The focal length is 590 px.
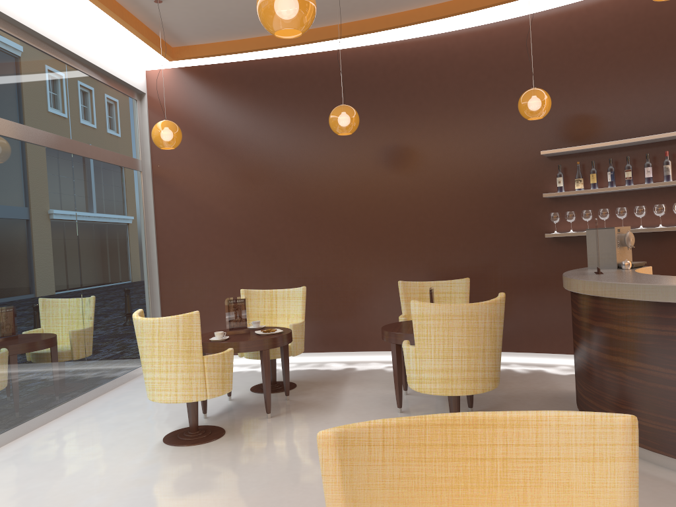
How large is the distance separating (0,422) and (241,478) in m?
2.27

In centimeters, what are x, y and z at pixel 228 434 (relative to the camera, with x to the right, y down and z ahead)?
(-86, 142, 458)

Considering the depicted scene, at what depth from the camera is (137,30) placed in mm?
6318

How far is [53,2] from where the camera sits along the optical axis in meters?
5.53

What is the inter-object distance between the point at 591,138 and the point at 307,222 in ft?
10.9

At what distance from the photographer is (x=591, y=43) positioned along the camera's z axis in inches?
237

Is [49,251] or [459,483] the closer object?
[459,483]

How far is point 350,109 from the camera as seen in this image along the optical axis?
558 centimetres

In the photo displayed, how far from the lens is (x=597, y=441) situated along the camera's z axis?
53.5 inches

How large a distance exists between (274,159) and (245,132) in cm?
50

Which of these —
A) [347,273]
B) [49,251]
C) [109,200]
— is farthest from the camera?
[347,273]

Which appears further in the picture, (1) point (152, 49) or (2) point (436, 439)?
(1) point (152, 49)

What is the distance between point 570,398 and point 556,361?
1505mm

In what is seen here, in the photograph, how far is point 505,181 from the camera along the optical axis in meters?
6.55

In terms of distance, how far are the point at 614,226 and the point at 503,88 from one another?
192cm

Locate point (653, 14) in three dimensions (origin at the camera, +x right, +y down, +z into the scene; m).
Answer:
(3.04, -2.31, 5.65)

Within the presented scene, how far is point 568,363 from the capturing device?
6.32m

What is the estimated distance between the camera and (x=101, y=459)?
13.7 ft

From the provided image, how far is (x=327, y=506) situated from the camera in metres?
1.33

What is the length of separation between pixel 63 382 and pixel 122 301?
4.58 ft

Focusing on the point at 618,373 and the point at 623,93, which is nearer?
the point at 618,373

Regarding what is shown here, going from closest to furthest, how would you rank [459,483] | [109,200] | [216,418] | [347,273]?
[459,483], [216,418], [109,200], [347,273]

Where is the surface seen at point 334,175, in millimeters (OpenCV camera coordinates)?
(-45, -952, 7187)
